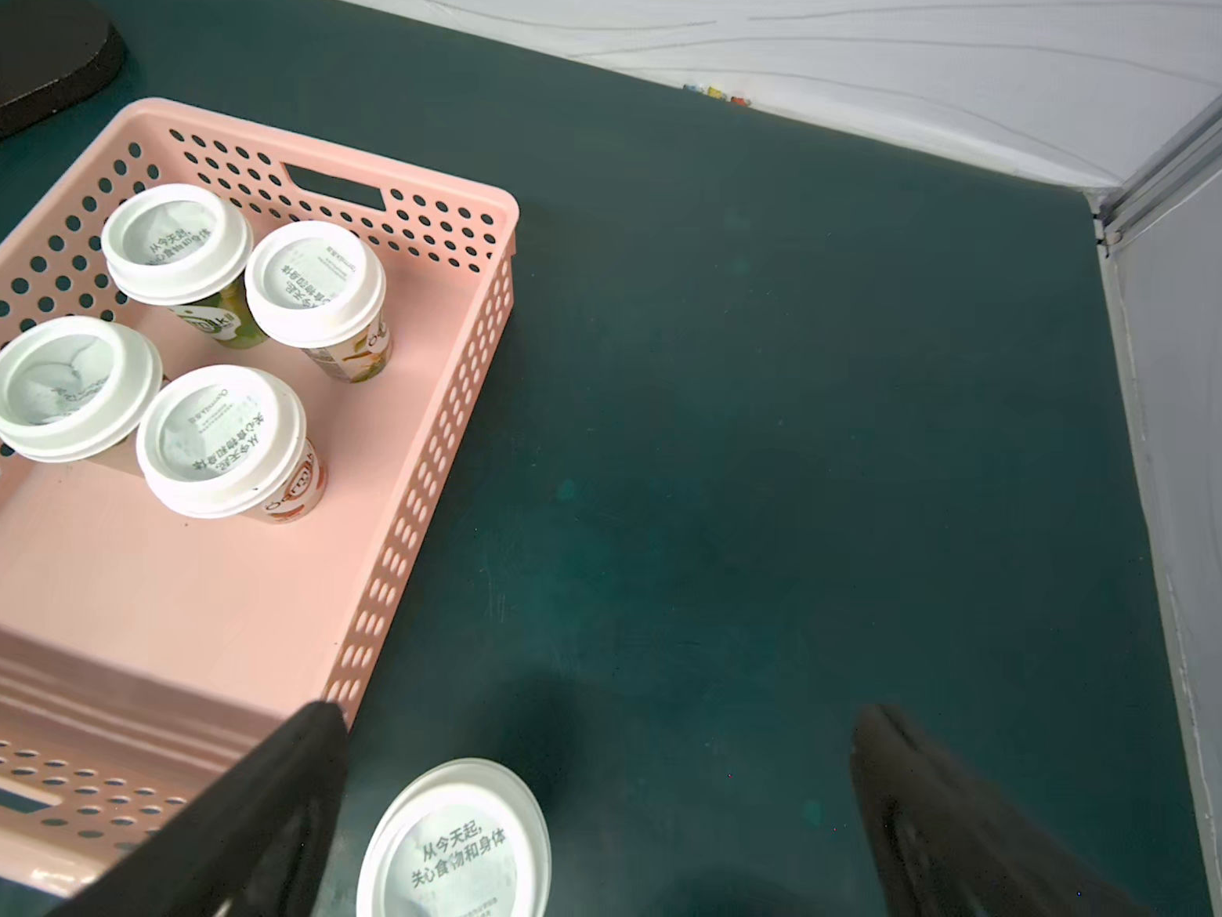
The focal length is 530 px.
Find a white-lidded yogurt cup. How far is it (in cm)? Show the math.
Location: (226, 454)
Endpoints: (227, 516), (236, 365)
Apparent size = sqrt((236 - 227)^2 + (516 - 365)^2) = 151 px
Actual size: about 7.1 cm
Distance from the camera = focal length * actual size / apparent size = 530 * 7.1 / 151 = 24.9 cm
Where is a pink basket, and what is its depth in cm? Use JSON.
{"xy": [75, 644], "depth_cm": 28.6}
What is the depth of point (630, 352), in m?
0.387
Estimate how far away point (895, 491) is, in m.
0.359
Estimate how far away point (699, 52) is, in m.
0.481
